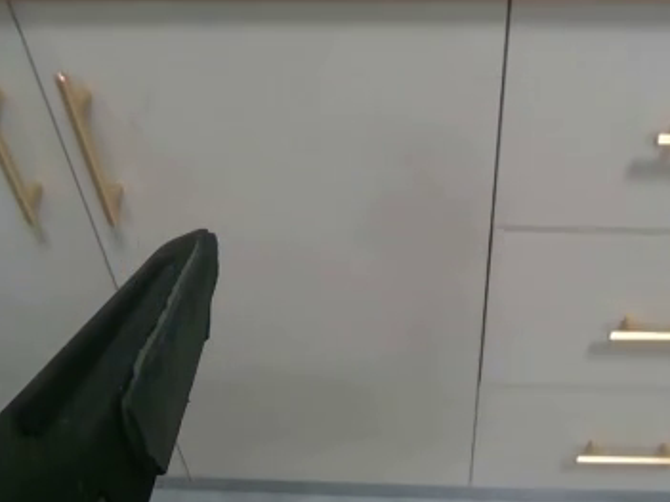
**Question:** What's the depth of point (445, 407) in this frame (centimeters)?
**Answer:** 69.7 centimeters

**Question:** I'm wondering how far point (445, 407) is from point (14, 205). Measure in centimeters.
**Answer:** 48.2 centimeters

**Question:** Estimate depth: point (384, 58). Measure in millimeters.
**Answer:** 479 millimeters

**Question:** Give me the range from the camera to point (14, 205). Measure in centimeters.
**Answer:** 62.4 centimeters

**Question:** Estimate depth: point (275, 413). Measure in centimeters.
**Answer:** 74.8 centimeters

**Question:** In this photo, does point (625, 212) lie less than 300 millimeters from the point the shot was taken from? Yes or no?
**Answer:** no

